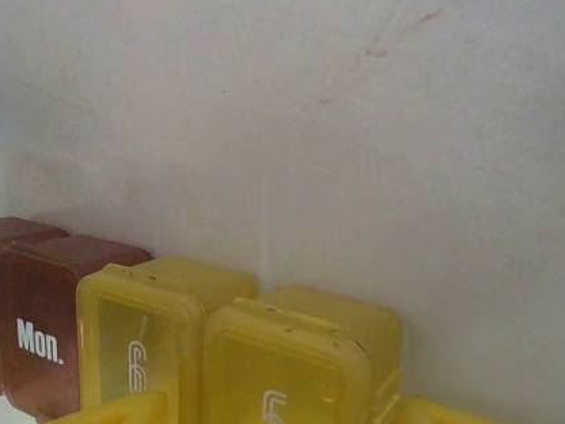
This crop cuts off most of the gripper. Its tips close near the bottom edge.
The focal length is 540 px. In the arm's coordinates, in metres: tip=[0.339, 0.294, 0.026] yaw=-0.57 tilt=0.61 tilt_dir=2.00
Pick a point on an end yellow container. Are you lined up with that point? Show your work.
End yellow container: pixel (300, 363)
Spot straight below the gripper: (280, 419)
Gap right in the image: about 0.009 m
Gap up in the image: about 0.016 m
Image right, in the arm's axes = (cos(yaw), sin(yaw)) = (cos(-0.57), sin(-0.57)) = (0.842, -0.540)
Image up, in the arm's axes = (-sin(yaw), cos(yaw)) = (0.540, 0.842)
Move = gap right * image right + gap up * image up = 0.009 * (0.842, -0.540) + 0.016 * (0.540, 0.842) = (0.016, 0.009) m
New position = tip + move = (0.339, 0.294) + (0.016, 0.009) = (0.355, 0.303) m
Length of the move = sqrt(0.016^2 + 0.009^2) = 0.018 m
Lined up (within 0.02 m)? 0.018 < 0.02, so yes
